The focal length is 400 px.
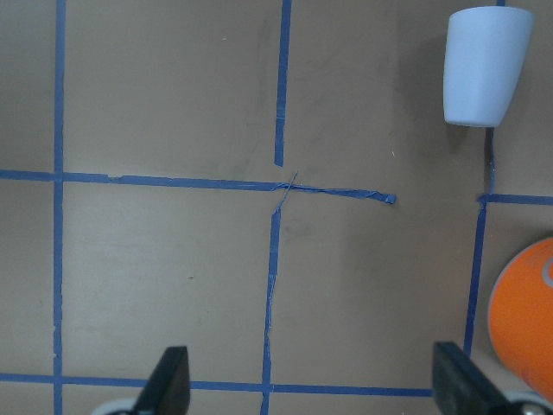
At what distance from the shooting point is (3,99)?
43.3cm

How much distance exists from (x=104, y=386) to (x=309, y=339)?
251mm

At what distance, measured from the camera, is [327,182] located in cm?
45.6

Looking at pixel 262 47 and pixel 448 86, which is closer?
pixel 448 86

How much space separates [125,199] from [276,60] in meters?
0.228

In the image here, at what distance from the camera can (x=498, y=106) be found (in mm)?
393

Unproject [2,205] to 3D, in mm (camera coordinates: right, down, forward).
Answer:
(-314, 1, 447)

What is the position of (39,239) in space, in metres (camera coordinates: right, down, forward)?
(-0.275, 0.039, 0.453)

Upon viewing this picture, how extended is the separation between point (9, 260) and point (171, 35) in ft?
1.030

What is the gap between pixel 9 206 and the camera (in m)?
0.447

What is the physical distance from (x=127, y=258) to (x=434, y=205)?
359mm

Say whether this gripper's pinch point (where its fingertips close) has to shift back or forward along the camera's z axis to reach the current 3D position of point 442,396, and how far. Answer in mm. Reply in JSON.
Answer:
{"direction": "back", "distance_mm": 23}

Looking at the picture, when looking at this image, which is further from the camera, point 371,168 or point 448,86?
point 371,168

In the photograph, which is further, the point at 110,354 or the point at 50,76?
the point at 110,354

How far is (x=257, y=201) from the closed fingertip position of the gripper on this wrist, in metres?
0.306

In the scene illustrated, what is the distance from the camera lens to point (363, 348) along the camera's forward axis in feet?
1.566

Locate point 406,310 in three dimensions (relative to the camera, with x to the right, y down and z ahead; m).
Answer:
(0.148, 0.126, 0.474)

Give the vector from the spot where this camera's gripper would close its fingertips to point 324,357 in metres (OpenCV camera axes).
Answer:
(0.040, 0.122, 0.318)

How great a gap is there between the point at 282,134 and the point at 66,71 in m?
0.247

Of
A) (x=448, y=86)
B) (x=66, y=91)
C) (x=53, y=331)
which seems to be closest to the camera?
(x=448, y=86)

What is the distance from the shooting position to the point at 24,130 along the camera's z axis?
17.24 inches

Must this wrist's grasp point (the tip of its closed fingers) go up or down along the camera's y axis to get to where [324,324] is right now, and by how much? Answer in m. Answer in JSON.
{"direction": "down", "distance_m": 0.082}

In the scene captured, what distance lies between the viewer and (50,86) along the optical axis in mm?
434

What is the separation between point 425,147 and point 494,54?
11.6cm

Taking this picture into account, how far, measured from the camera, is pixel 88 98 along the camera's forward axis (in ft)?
1.438

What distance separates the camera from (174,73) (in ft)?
1.437

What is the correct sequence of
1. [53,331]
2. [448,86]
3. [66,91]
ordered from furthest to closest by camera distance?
[53,331], [66,91], [448,86]
